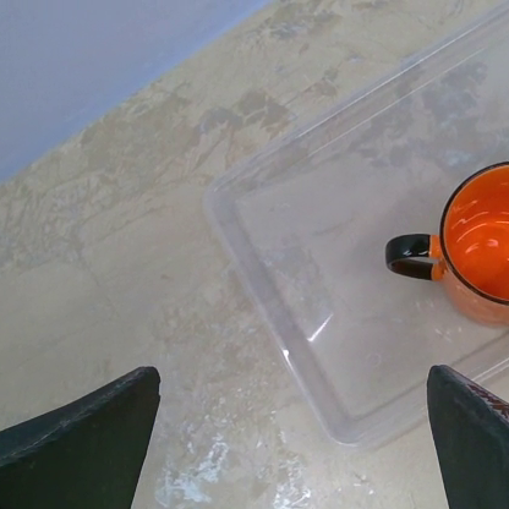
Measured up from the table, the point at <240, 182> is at 0.0 cm.
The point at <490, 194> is 6.3 cm above the table.
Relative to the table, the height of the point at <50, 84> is 4.5 cm.
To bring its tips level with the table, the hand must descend 20.8 cm.
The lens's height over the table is 35.4 cm.
